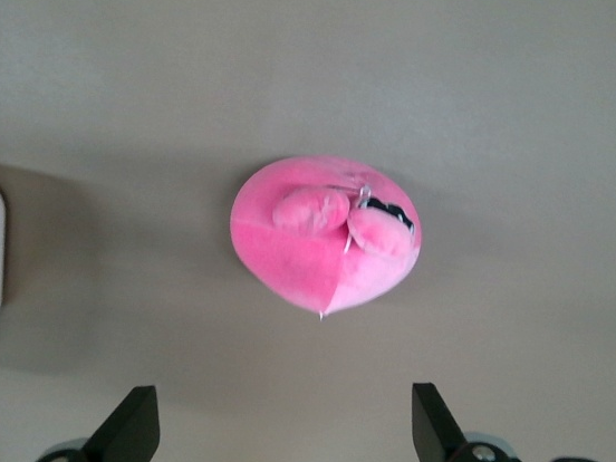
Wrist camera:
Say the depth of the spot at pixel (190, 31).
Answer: 46 cm
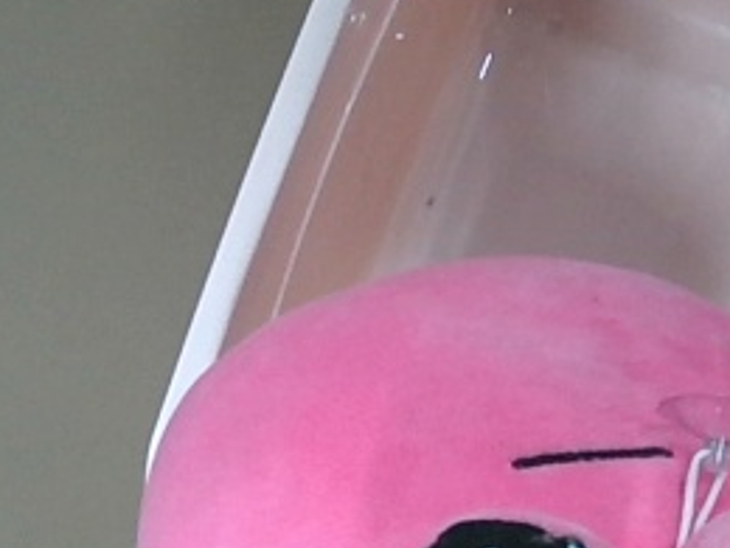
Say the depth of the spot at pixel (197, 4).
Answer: 53 cm
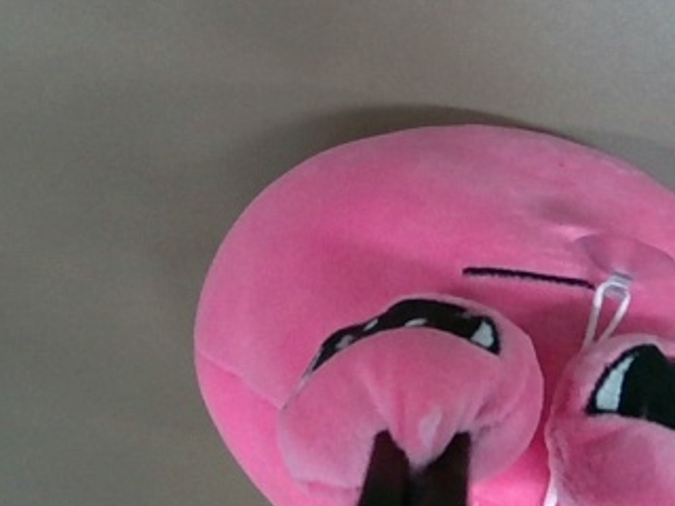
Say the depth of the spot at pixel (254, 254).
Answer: 26 cm
